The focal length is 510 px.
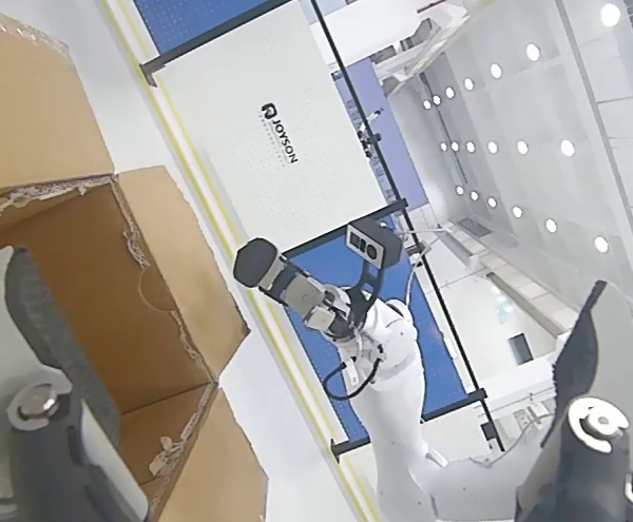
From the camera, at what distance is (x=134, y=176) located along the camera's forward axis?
19.89 inches

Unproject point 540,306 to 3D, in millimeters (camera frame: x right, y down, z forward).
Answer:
(3029, 612, 6692)

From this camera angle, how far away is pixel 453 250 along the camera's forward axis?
22.655 feet

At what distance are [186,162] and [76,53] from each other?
981 millimetres

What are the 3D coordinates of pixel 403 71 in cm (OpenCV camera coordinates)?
(122.6, -267.5, 704.6)

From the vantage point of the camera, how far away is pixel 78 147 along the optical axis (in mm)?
413

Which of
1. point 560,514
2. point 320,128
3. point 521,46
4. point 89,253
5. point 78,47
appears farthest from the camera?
point 521,46

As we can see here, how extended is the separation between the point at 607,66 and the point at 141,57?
4.693 metres

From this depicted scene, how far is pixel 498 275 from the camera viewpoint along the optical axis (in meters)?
6.913

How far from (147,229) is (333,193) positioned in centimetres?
278.7

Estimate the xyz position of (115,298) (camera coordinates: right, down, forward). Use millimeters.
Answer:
(-195, 37, 492)

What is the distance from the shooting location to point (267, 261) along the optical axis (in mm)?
586

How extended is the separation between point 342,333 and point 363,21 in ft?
19.563

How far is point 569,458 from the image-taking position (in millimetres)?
74

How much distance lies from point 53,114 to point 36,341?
356 mm

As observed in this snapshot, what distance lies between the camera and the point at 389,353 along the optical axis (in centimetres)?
66.1

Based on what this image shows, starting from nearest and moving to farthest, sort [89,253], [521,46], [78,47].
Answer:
[89,253]
[78,47]
[521,46]

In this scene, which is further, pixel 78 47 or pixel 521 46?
pixel 521 46

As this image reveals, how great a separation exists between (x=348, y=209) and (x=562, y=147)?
4.415 m

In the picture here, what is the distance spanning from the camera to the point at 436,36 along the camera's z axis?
6598mm

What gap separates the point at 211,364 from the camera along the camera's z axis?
0.512 meters

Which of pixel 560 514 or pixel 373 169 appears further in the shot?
pixel 373 169

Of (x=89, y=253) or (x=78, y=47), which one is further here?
(x=78, y=47)
